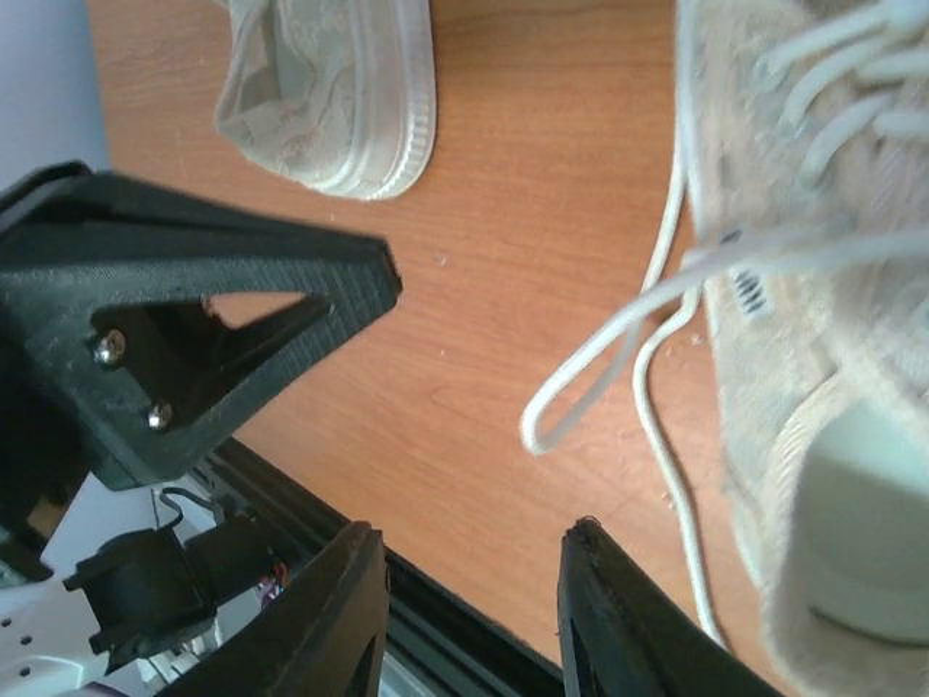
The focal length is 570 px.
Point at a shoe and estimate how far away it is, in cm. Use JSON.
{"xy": [327, 102], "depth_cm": 24.8}
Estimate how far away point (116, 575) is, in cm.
40.6
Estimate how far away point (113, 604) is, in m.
0.395
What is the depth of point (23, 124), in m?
0.544
